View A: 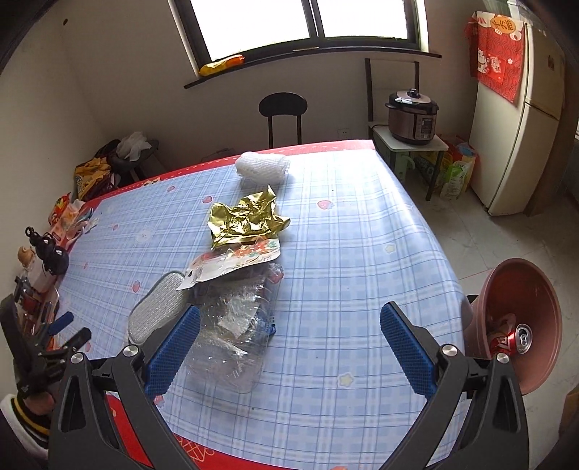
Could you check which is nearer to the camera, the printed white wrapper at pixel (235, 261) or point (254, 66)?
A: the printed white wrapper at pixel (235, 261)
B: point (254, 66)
A: the printed white wrapper at pixel (235, 261)
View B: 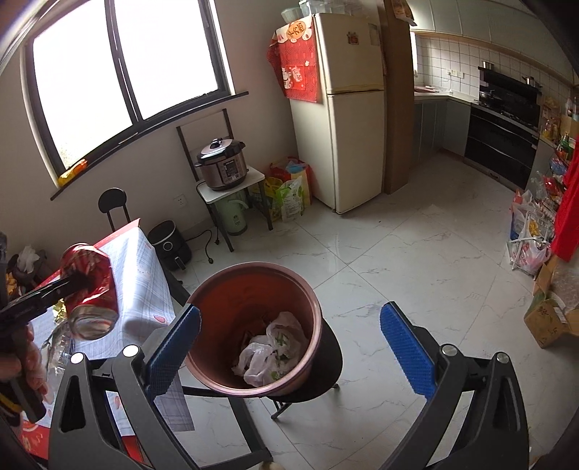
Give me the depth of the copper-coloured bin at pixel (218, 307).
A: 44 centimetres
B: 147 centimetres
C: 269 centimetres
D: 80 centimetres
A: 44 centimetres
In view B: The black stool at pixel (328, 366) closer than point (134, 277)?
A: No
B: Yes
A: No
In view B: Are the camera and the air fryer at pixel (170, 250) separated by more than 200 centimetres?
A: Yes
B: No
B: No
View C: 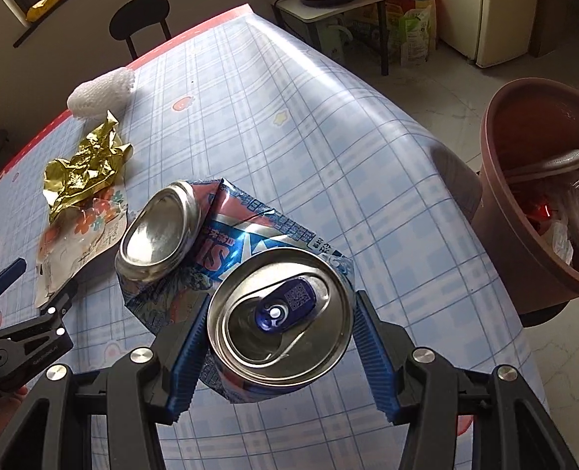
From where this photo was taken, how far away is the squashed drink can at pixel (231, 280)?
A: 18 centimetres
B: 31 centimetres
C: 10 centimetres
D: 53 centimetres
C: 10 centimetres
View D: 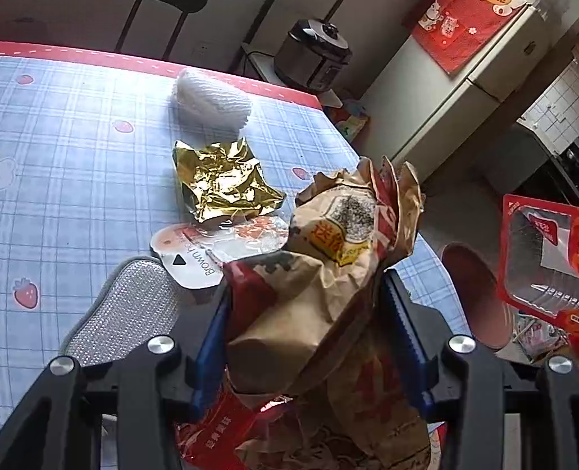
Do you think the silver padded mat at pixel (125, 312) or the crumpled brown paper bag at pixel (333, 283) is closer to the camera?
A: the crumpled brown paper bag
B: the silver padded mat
A: the crumpled brown paper bag
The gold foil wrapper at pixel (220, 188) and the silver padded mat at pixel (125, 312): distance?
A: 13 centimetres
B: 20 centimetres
B: 20 centimetres
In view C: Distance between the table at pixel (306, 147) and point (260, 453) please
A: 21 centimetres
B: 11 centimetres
A: 21 centimetres
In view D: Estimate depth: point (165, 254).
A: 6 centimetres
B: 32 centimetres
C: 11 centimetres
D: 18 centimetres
B: 32 centimetres
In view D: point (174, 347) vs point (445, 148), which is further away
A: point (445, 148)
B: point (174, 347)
A: point (445, 148)
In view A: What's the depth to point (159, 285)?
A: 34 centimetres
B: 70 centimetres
A: 34 centimetres
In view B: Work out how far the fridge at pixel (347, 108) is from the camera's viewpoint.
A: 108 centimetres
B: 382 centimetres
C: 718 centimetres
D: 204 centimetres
A: 108 centimetres
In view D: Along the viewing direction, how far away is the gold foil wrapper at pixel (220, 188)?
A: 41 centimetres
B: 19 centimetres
A: 41 centimetres
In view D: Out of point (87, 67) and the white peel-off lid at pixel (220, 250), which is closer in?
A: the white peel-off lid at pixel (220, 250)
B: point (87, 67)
A: the white peel-off lid at pixel (220, 250)
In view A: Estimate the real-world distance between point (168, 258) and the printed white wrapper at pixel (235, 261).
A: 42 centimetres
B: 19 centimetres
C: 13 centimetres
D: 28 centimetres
B: 19 centimetres
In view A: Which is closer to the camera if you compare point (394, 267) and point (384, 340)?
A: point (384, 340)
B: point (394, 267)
A: point (384, 340)
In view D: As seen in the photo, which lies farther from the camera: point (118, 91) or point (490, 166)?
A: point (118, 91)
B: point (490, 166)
B: point (490, 166)
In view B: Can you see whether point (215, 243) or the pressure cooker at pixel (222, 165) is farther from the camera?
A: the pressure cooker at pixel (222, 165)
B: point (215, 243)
B: point (215, 243)
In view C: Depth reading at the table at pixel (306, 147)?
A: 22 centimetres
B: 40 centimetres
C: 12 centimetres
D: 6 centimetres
A: 22 centimetres
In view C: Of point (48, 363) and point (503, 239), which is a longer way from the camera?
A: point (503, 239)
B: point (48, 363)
A: point (503, 239)
